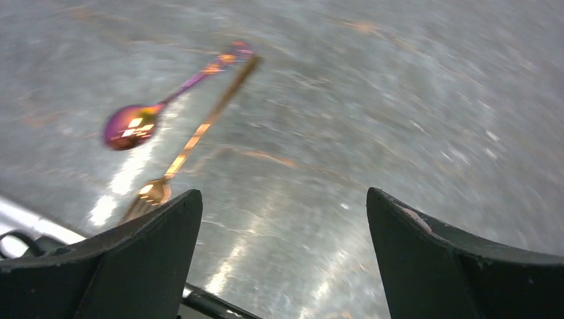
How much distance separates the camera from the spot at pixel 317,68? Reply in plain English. Measured from the camera, the spot at pixel 317,68 is 30.3 centimeters away.
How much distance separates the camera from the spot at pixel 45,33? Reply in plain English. Measured from the camera, the spot at pixel 45,33 is 23.9 centimeters away.
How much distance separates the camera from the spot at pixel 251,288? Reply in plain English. Measured from the camera, the spot at pixel 251,288 is 31.9 centimeters away.
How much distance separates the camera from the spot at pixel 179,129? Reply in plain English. Measured from the camera, the spot at pixel 179,129 is 27.6 centimeters away.
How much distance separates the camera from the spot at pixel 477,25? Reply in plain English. Measured from the camera, the spot at pixel 477,25 is 34.5 centimeters away.
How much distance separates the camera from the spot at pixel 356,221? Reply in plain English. Measured from the camera, the spot at pixel 356,221 is 34.1 centimeters away.
